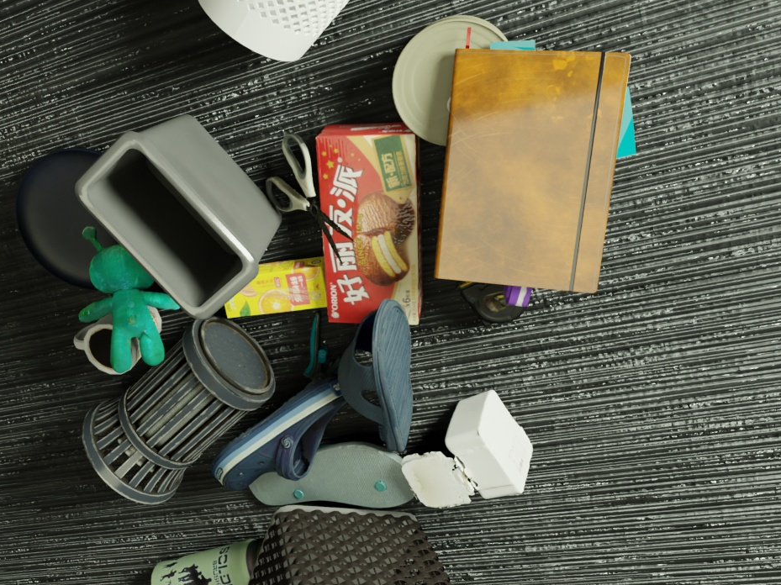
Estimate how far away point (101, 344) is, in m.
1.016
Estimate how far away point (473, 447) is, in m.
0.929
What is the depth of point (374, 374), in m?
0.900
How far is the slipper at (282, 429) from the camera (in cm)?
102.7
